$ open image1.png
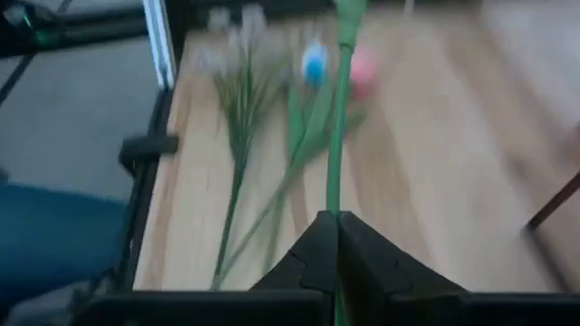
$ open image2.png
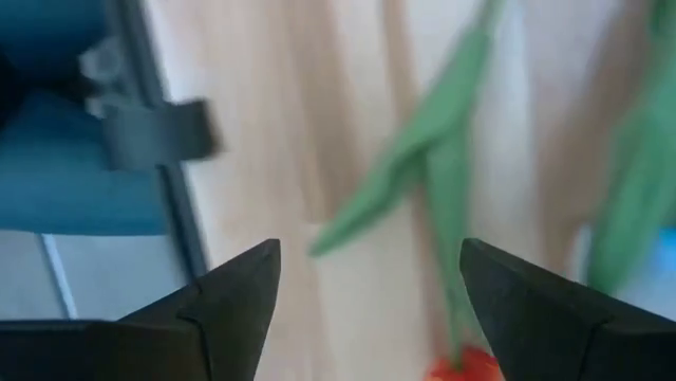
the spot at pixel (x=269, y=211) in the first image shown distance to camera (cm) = 28.5
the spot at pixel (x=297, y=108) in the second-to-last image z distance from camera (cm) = 33.9
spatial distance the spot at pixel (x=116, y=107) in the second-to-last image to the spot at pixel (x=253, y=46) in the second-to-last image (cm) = 155.0
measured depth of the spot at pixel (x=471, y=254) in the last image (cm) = 9.9
